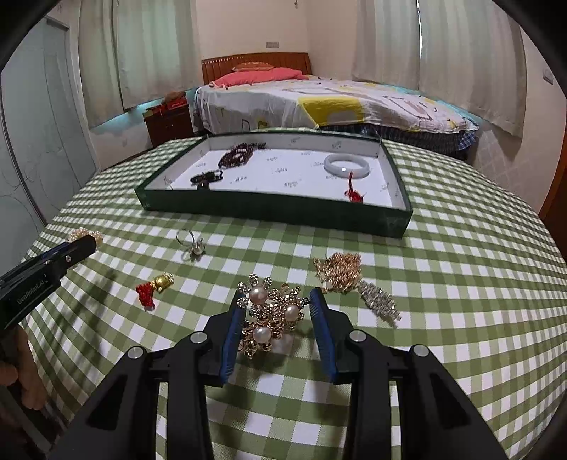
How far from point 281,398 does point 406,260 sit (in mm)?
154

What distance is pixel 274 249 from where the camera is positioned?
194 mm

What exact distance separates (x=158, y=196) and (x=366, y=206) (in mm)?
234

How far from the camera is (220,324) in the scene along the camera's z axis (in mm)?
84

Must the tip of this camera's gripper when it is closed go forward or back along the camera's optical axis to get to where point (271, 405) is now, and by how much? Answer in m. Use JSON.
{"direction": "back", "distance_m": 0.026}

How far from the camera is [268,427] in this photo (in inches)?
3.61

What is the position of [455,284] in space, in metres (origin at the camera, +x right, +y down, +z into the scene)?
(0.163, 0.038, 0.146)

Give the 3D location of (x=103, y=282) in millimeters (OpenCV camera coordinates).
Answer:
(-188, 44, 177)

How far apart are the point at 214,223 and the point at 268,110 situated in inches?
22.02

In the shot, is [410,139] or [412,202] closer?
[412,202]

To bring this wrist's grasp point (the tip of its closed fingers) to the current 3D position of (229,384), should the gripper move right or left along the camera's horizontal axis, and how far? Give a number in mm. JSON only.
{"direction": "left", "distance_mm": 31}

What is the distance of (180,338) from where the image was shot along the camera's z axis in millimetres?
137

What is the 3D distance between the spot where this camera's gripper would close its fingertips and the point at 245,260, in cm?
6.8

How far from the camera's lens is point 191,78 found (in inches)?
65.38

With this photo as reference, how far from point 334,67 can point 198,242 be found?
2.668m

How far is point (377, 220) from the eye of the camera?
0.183 metres

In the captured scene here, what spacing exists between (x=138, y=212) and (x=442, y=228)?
39.9 cm

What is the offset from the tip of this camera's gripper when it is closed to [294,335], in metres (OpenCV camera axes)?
(0.011, 0.026, 0.008)

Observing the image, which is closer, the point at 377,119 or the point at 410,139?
the point at 377,119

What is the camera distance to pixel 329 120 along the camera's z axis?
0.526 m

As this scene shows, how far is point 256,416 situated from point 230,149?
412mm

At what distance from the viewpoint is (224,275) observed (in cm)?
17.8

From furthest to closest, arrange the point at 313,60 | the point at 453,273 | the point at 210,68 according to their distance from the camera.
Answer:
the point at 313,60 → the point at 210,68 → the point at 453,273

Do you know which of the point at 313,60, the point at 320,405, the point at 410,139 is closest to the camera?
the point at 320,405

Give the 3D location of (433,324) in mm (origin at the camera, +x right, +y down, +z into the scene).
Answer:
(120, 63, 126)

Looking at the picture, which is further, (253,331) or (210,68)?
(210,68)

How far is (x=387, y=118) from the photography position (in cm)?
59.1
